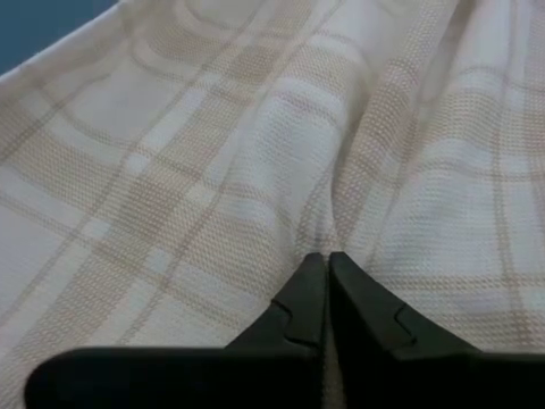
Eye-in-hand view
From where the picture was taken, the spot at 189,176 is about thirteen centimetres away.
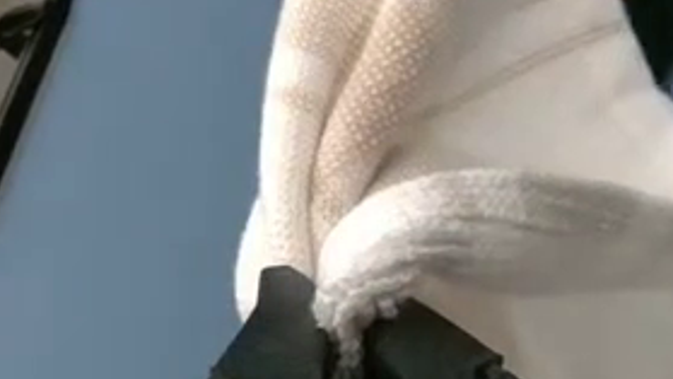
From where the picture was taken, the towel at 372,281 is about ten centimetres away.
